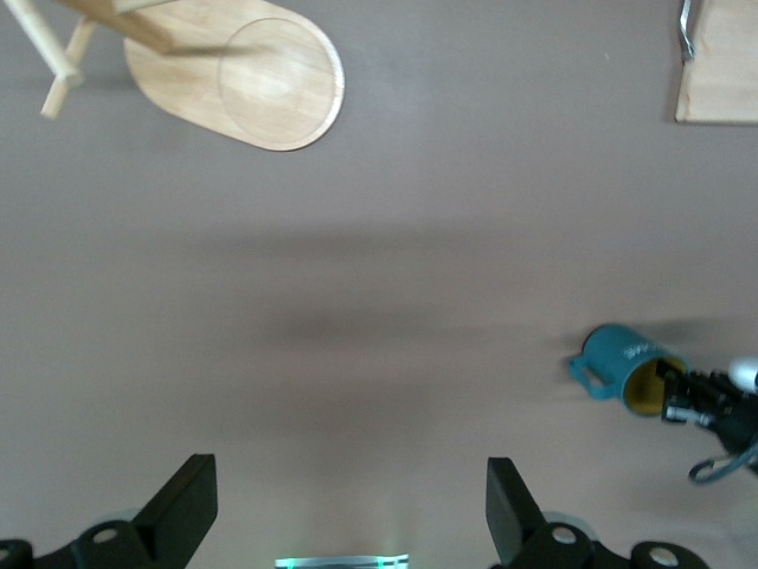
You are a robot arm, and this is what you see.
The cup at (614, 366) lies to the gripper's right.
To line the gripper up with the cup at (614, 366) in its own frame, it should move 27.2 centimetres to the right and 5.6 centimetres down.
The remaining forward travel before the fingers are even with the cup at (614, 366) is 35.0 centimetres.
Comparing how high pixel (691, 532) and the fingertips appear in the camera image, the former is lower.
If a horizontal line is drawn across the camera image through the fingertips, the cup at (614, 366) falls above it.
